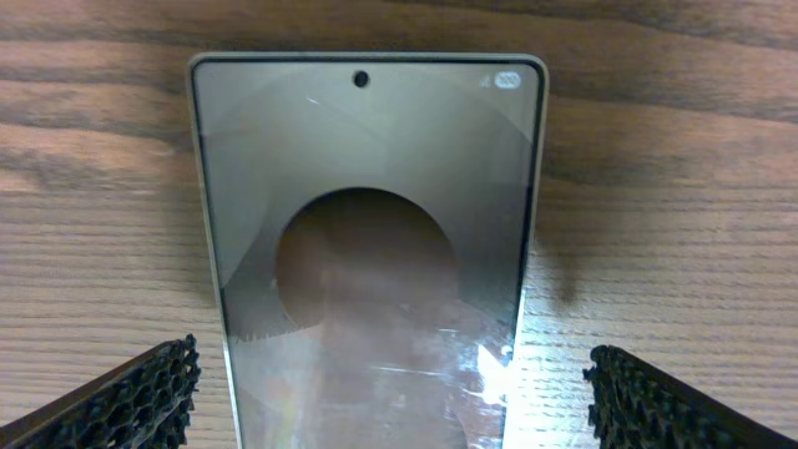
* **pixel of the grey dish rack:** grey dish rack not visible
